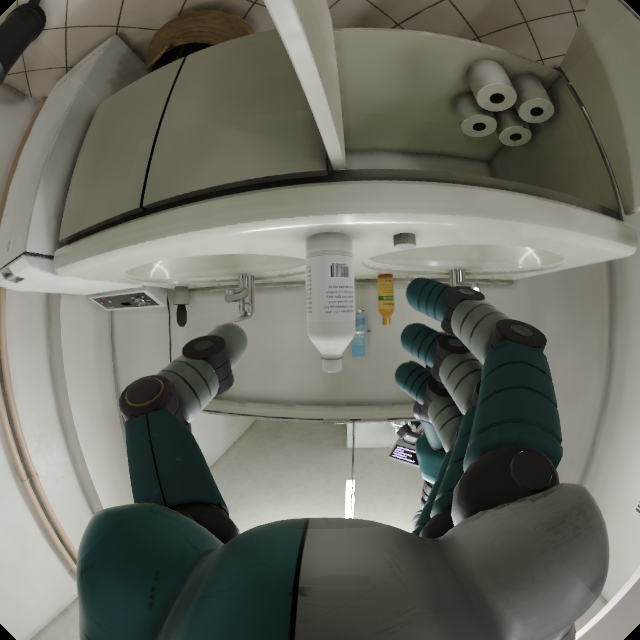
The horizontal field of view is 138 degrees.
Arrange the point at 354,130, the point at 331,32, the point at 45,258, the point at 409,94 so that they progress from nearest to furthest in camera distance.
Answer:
the point at 331,32 < the point at 45,258 < the point at 409,94 < the point at 354,130

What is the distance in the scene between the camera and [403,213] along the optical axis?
1.009ft

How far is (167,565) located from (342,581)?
0.039 m

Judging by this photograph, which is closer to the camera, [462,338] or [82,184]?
[462,338]

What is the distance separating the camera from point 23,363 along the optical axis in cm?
58.6

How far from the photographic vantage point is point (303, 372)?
913 mm

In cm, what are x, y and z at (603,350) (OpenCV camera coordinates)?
(134.4, 14.5, 73.7)

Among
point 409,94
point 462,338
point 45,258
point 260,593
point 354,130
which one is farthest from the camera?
point 354,130

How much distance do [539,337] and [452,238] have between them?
321mm

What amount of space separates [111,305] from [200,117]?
0.946 meters

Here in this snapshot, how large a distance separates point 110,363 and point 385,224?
4.410ft

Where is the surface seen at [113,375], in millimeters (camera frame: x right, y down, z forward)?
(-1020, 274, 1019)

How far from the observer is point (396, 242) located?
0.361 meters

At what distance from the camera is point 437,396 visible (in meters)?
0.173

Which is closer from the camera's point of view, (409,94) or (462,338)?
(462,338)

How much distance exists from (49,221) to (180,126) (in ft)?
1.402

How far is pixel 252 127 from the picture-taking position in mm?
333

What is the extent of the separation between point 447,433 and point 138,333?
1.241m

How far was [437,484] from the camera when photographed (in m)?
0.115

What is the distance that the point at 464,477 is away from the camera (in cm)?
5.3

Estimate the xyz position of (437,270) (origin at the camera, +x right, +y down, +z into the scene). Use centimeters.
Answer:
(35.5, -15.0, 74.3)

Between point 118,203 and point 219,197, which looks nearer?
point 219,197

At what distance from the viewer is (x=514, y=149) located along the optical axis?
1.991ft
